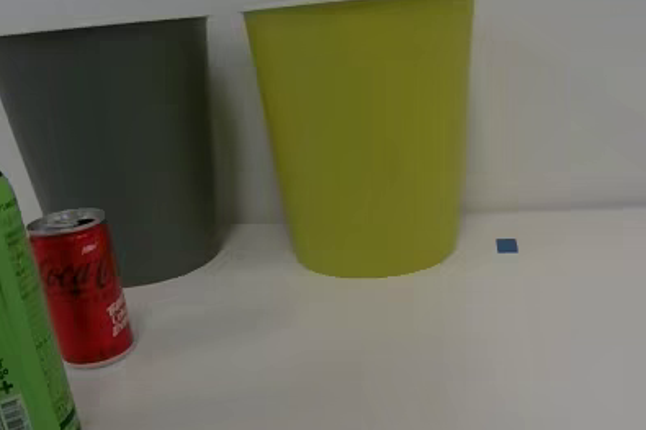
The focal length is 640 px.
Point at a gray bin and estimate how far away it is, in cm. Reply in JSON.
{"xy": [134, 125], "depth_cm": 53.8}
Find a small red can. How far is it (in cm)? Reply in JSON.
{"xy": [77, 267], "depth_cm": 42.6}
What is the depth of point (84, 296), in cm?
43.5
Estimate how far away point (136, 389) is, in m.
0.43
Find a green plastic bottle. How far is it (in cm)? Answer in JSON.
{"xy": [7, 398], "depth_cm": 32.1}
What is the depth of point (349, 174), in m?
0.52
